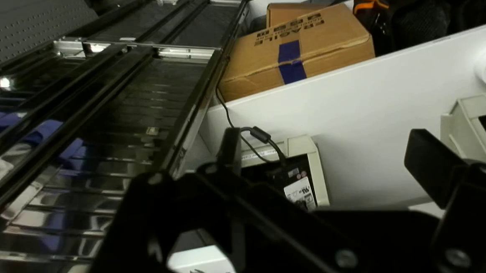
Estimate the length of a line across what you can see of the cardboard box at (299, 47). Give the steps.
Actual span ≈ 32.4 cm
Endpoints: (225, 71), (364, 28)
Span in pixels = sqrt((364 - 225)^2 + (71 - 28)^2) = 145 px
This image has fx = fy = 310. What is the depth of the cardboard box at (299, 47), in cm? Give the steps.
Distance from the camera = focal length * actual span / span in pixels = 310 * 32.4 / 145 = 69.3 cm
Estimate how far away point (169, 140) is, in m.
0.457
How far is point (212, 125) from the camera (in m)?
0.619
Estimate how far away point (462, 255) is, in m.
0.068
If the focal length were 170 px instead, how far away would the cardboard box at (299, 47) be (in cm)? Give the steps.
Distance from the camera = focal length * actual span / span in pixels = 170 * 32.4 / 145 = 38.0 cm
